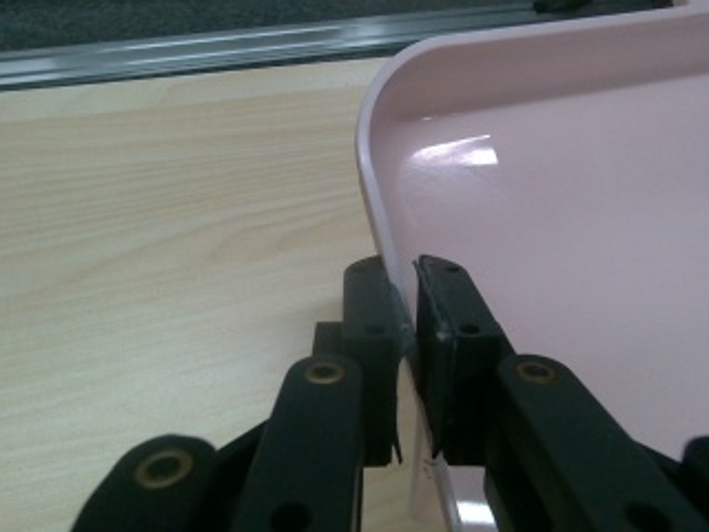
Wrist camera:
Range to the spot at pixel x=242, y=65?
A) 2145 mm
B) 1481 mm
C) 707 mm
D) 1023 mm
-> D
At what distance from the camera does the spot at pixel x=80, y=151 appear?
A) 96 mm
B) 155 mm
C) 252 mm
D) 409 mm
-> C
Okay, the spot at pixel x=120, y=191 versus the spot at pixel x=679, y=278: which one's closer to the camera?
A) the spot at pixel x=679, y=278
B) the spot at pixel x=120, y=191
-> A
Tell me the distance from the viewpoint to the spot at pixel x=240, y=331.
A) 234 mm
B) 128 mm
-> A
Camera distance of the spot at pixel x=220, y=158?
A) 261 mm
B) 125 mm
-> A
Say whether the spot at pixel x=125, y=262 is located less than 100 mm from the camera that shot this.
A) Yes
B) No
-> B
